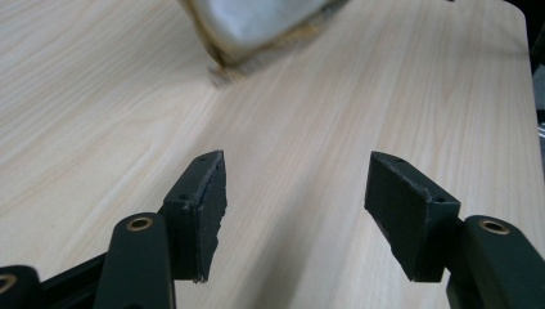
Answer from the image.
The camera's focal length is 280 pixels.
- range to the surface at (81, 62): 20.0 cm
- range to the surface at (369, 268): 13.9 cm
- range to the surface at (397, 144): 18.4 cm
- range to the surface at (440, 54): 24.4 cm
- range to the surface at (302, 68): 21.6 cm
